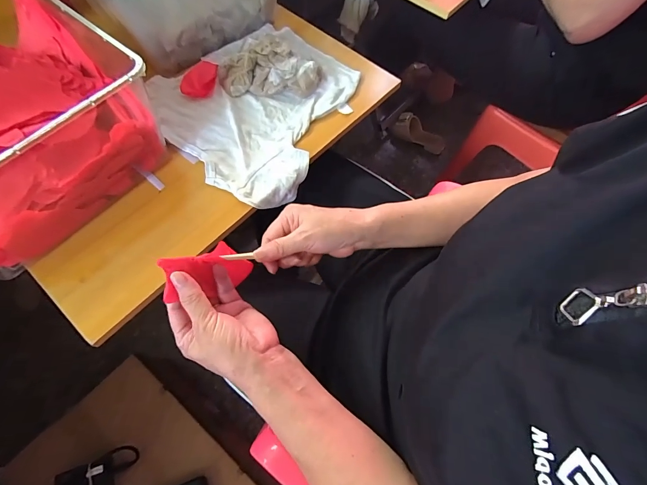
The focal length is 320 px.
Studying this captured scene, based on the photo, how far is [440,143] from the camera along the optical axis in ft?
3.654

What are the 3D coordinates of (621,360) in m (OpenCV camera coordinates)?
(0.132, 0.052, 0.142)

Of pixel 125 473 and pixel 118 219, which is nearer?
pixel 118 219

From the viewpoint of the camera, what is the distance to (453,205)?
36.5cm

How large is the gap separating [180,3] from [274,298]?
1.557 ft

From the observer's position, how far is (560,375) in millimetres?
159

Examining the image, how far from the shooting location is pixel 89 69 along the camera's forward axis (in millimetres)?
444

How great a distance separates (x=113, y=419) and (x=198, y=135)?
0.536 meters

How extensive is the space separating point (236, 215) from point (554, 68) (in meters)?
0.694

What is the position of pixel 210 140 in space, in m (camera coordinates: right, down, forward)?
(-0.169, -0.153, 0.479)

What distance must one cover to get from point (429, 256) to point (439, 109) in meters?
0.968

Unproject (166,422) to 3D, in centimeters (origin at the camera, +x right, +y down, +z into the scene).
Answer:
(-29.5, 34.0, 60.0)

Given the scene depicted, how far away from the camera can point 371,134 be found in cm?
113.1

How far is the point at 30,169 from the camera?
36.9 centimetres

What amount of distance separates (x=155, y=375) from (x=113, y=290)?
34.2 centimetres

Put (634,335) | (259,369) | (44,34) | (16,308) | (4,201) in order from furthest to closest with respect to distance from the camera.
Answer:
(16,308) > (44,34) > (4,201) > (259,369) > (634,335)

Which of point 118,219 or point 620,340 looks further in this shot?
point 118,219

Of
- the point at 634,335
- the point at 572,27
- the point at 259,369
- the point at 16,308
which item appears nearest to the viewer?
the point at 634,335

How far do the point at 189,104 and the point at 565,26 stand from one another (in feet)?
2.098

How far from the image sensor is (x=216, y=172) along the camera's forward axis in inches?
17.86

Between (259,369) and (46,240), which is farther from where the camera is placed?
(46,240)

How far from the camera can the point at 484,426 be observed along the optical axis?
16.8 cm

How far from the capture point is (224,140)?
0.481 meters
